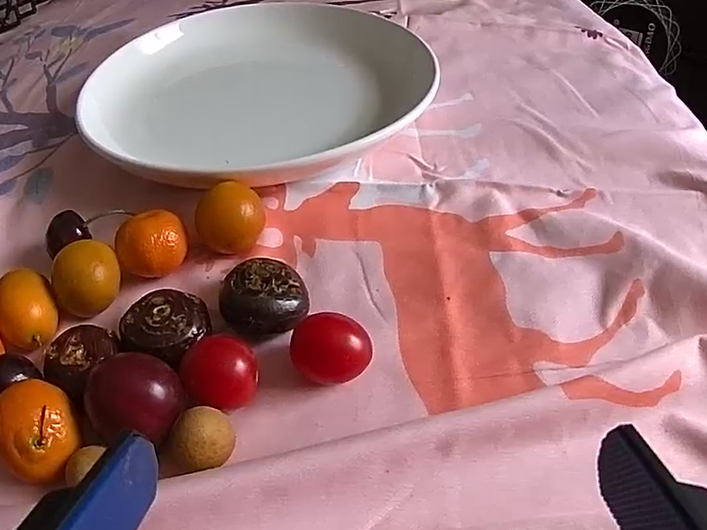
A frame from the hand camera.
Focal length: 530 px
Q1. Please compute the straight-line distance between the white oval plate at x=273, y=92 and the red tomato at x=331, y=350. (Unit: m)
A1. 0.238

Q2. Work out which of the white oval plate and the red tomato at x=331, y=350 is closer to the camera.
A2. red tomato

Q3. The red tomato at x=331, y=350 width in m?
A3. 0.033

